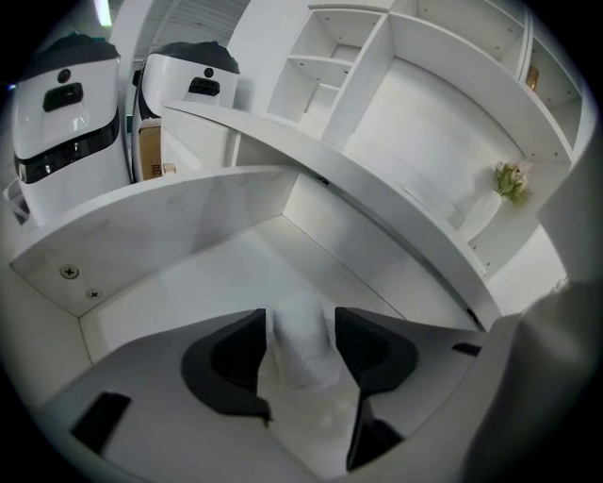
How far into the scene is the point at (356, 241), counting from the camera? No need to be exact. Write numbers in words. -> Eighteen centimetres
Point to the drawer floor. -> (218, 274)
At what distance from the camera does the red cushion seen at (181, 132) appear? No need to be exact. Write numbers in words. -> Can't see any red cushion
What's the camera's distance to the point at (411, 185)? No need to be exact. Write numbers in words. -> Forty-seven centimetres
